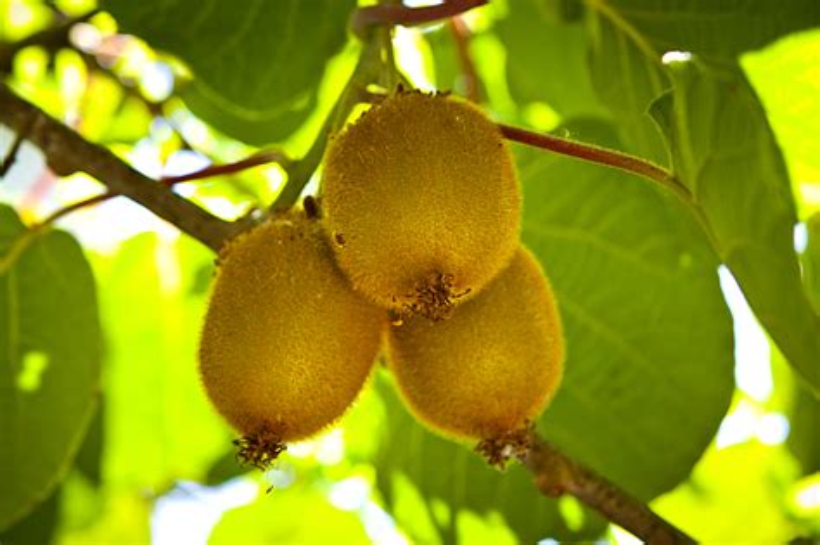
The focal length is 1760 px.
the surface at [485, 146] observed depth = 42.5 centimetres
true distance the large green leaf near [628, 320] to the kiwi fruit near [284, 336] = 16.4 centimetres
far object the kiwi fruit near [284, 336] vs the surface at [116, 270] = the surface at [116, 270]
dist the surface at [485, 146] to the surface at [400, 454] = 19.8 centimetres
